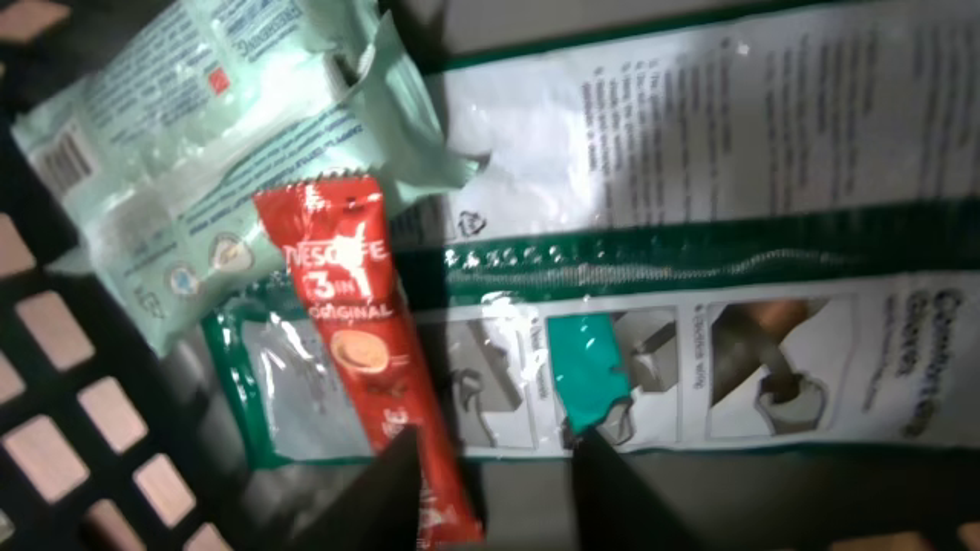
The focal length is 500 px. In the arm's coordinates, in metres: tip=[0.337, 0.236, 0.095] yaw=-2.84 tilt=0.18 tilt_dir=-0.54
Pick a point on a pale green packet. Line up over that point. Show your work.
Pale green packet: at (155, 196)
Where the gripper would land: (515, 320)
Offset right in the image ≈ -0.100 m
Offset up in the image ≈ 0.038 m
Image right, in the arm's axes = (cos(yaw), sin(yaw)) = (cos(-2.84), sin(-2.84)) = (-0.955, -0.297)
Image up, in the arm's axes = (-sin(yaw), cos(yaw)) = (0.297, -0.955)
Move = offset right * image right + offset up * image up = -0.100 * (-0.955, -0.297) + 0.038 * (0.297, -0.955) = (0.107, -0.007) m
Target = tip + move = (0.337, 0.236) + (0.107, -0.007) = (0.444, 0.229) m
Distance to move = sqrt(0.107^2 + (-0.007)^2) = 0.107 m
Lined up already (within 0.02 m)? 0.107 >= 0.02, so no
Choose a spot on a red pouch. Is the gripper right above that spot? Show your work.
Red pouch: at (325, 221)
Where the gripper would land: (515, 320)
Offset right in the image ≈ -0.047 m
Offset up in the image ≈ 0.034 m
Image right, in the arm's axes = (cos(yaw), sin(yaw)) = (cos(-2.84), sin(-2.84)) = (-0.955, -0.297)
Image up, in the arm's axes = (-sin(yaw), cos(yaw)) = (0.297, -0.955)
Move = offset right * image right + offset up * image up = -0.047 * (-0.955, -0.297) + 0.034 * (0.297, -0.955) = (0.055, -0.019) m
Target = tip + move = (0.337, 0.236) + (0.055, -0.019) = (0.392, 0.217) m
Distance to move = sqrt(0.055^2 + (-0.019)^2) = 0.058 m
Lined up (within 0.02 m)? 0.058 >= 0.02, so no
